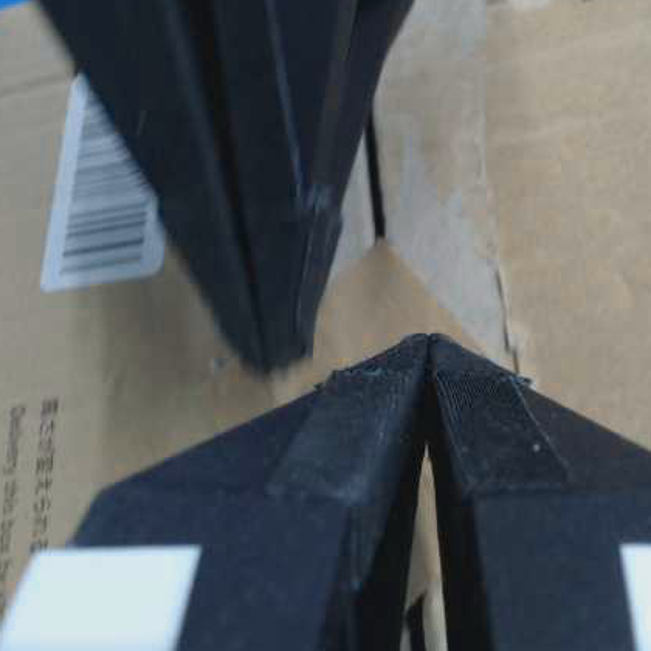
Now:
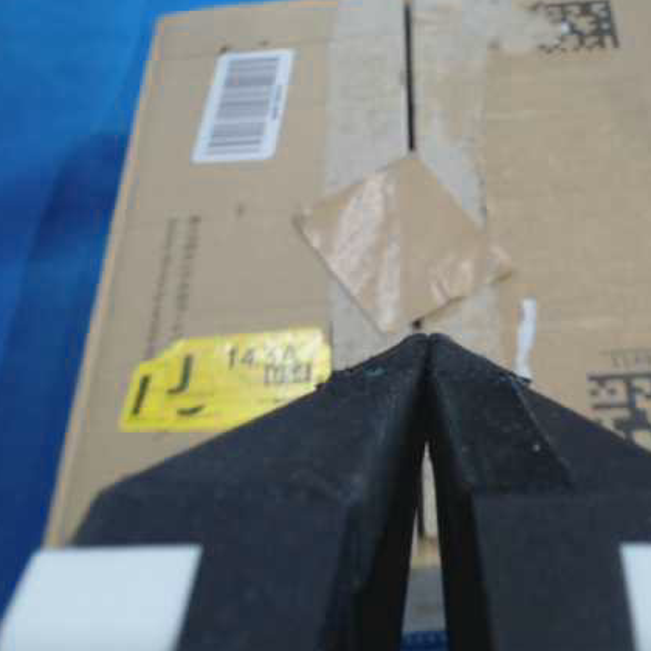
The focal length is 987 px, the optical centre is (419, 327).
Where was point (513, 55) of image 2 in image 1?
[529, 10]
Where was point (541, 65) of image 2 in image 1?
[577, 25]
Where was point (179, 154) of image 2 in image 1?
[21, 277]
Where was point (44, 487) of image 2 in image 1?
out of view
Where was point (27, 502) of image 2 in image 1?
out of view
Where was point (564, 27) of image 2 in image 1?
out of view
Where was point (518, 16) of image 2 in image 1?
out of view
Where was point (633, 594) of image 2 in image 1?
on the gripper
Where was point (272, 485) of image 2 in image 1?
on the gripper
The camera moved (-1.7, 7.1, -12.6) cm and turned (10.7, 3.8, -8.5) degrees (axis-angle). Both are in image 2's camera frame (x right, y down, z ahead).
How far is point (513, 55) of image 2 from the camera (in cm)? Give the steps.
In image 1: (529, 10)
Lens distortion: small
Without the rotation = (529, 10) rotated by (-10.7, -3.8, 8.5) degrees = (490, 219)
Parallax in y = 219 - 55 = 164 px
Pixels from centre = 219 - 327 = -108 px
Depth = (focal length · move down - pixels from centre · move ahead) / parallax = (987 · 7.1 - (-108) · (-12.6)) / 164 = (7007.7 - 1360.8) / 164 = 5646.9 / 164 = 34.4 cm
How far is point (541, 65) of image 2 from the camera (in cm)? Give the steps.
In image 1: (577, 25)
Lens distortion: small
Without the rotation = (577, 25) rotated by (-10.7, -3.8, 8.5) degrees = (534, 239)
Parallax in y = 239 - 65 = 174 px
Pixels from centre = 239 - 327 = -88 px
Depth = (focal length · move down - pixels from centre · move ahead) / parallax = (987 · 7.1 - (-88) · (-12.6)) / 174 = (7007.7 - 1108.8) / 174 = 5898.9 / 174 = 33.9 cm
